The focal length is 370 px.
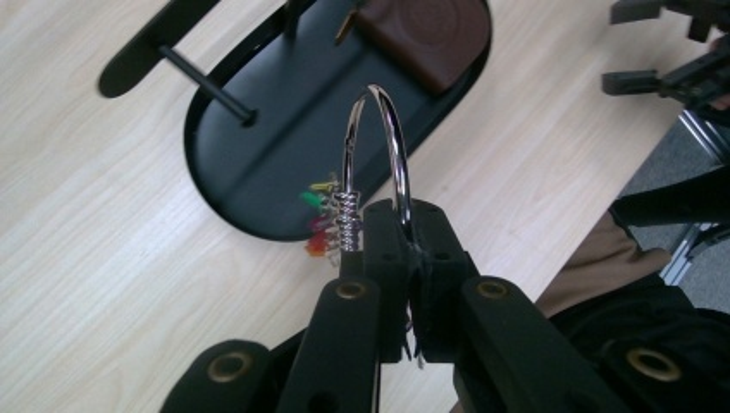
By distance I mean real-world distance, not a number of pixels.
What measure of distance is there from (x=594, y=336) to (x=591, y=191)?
165 millimetres

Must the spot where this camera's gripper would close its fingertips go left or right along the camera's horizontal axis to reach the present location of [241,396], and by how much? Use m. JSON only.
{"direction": "left", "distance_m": 0.027}

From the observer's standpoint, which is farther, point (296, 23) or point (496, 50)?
point (496, 50)

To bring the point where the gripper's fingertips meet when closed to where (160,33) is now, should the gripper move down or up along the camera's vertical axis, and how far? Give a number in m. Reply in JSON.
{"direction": "up", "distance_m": 0.064}

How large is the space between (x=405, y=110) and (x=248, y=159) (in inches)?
5.66

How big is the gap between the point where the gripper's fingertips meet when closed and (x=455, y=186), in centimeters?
25.2

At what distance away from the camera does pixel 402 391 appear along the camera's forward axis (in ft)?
1.124

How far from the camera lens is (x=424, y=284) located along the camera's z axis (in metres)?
0.082

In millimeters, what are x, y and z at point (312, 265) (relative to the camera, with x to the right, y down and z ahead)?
(-44, 52, 322)

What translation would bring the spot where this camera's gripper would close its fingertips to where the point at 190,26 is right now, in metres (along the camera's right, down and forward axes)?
(-0.073, -0.072, 0.022)

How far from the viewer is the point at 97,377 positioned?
284 mm

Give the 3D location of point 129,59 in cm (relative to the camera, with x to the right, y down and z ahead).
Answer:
(-7.6, -4.8, 12.1)

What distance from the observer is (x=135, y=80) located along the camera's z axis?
0.429ft

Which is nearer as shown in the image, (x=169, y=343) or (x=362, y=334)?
(x=362, y=334)

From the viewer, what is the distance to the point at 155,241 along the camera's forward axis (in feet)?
0.959

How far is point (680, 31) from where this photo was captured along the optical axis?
413 mm

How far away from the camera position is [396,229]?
99 millimetres

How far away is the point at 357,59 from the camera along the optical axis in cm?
32.6

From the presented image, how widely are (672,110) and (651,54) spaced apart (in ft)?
0.221

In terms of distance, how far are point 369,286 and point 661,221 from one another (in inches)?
25.65

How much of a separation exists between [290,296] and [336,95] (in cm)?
17.8

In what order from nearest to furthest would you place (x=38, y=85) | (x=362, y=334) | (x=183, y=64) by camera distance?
1. (x=362, y=334)
2. (x=183, y=64)
3. (x=38, y=85)

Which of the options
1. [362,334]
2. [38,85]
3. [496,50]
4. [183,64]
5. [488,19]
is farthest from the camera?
[496,50]

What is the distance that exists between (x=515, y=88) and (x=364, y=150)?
6.56 inches

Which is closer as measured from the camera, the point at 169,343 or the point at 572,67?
the point at 169,343

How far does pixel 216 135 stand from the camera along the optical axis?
29.9 centimetres

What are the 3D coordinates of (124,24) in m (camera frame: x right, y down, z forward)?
(-0.183, -0.139, 0.284)
